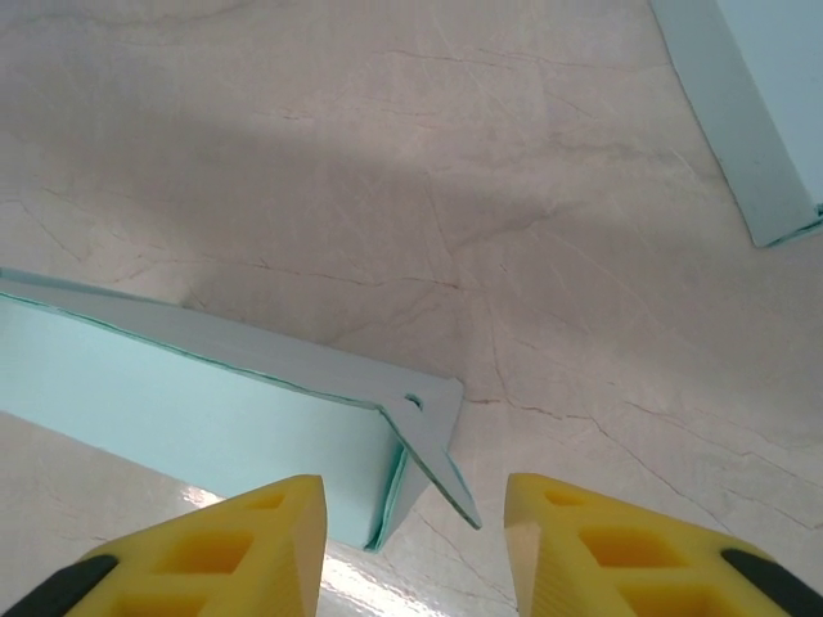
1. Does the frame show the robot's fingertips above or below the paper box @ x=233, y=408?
below
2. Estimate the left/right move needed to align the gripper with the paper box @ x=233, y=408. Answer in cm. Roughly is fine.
left by 5 cm
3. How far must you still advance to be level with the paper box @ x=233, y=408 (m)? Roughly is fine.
0.04 m
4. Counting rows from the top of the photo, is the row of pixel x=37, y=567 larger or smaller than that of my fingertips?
larger
